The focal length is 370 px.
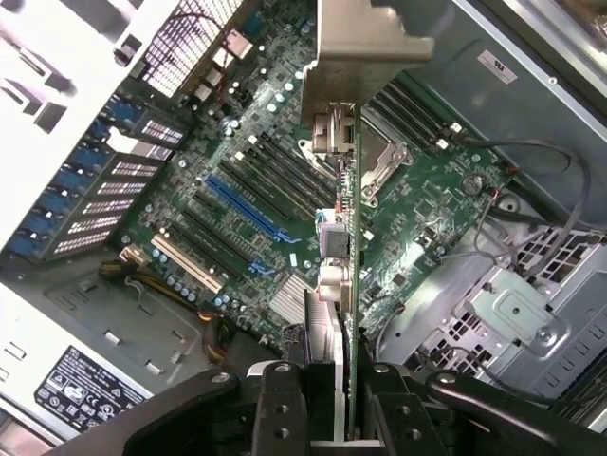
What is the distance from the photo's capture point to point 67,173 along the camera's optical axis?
26.2 centimetres

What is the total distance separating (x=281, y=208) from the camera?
1.257ft

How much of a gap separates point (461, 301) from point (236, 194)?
0.28 metres

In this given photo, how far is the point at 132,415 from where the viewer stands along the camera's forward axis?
0.08m

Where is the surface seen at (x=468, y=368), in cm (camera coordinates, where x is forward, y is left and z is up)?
(35.1, -15.7, -12.8)

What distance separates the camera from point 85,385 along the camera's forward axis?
0.26m

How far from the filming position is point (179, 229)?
38.9cm

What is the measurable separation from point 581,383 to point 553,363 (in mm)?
30

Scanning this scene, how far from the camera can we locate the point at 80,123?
23.2 centimetres

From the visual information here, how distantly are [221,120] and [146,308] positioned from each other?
7.77 inches

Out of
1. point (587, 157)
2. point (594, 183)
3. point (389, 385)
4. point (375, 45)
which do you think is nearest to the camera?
point (375, 45)

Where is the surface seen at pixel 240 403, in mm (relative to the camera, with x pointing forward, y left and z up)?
(99, 17, -46)

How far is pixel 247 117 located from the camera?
1.239 ft

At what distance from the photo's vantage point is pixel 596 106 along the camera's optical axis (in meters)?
0.23

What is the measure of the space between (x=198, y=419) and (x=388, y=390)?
0.05 meters

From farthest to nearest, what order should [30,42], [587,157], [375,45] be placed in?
[30,42]
[587,157]
[375,45]

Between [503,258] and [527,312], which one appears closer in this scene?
[527,312]

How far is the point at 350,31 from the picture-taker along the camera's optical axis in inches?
3.06

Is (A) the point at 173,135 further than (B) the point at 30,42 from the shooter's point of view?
No

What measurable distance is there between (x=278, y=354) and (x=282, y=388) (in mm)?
313

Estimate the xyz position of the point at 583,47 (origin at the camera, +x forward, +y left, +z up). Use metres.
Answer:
(0.385, -0.293, 0.193)

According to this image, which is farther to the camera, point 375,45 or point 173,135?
point 173,135

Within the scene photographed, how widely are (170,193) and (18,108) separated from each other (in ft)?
0.55
